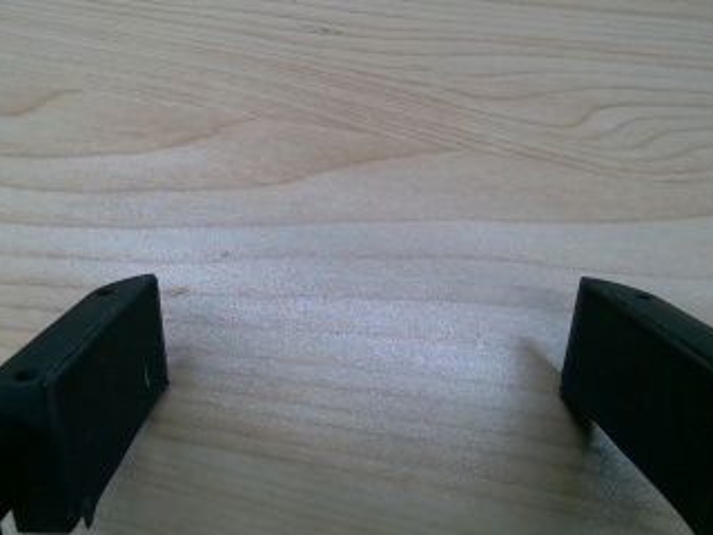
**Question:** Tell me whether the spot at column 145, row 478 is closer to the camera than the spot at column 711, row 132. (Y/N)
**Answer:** Y.

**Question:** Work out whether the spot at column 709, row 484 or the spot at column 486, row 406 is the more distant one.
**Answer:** The spot at column 486, row 406.

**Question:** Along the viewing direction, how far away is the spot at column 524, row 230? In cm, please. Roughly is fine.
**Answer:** 12 centimeters.

